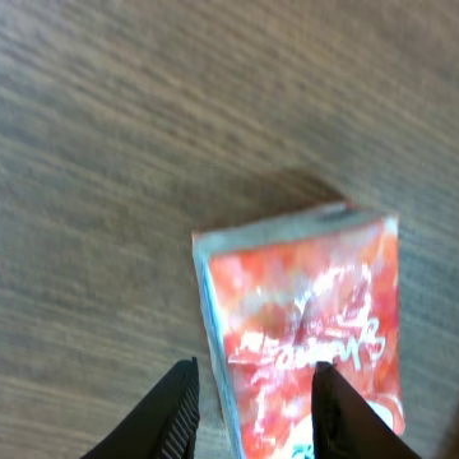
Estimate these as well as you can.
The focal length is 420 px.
how far forward along the tool axis is the snack bag @ [297, 272] relative to the finger tips

Roughly 16 mm.

What lateral offset do the fingertips have to make up to be aligned with the snack bag @ [297, 272]?

Right 11 mm.

What is the vertical displacement of the snack bag @ [297, 272] from the gripper axis in the gripper's own frame?

Up 19 mm.

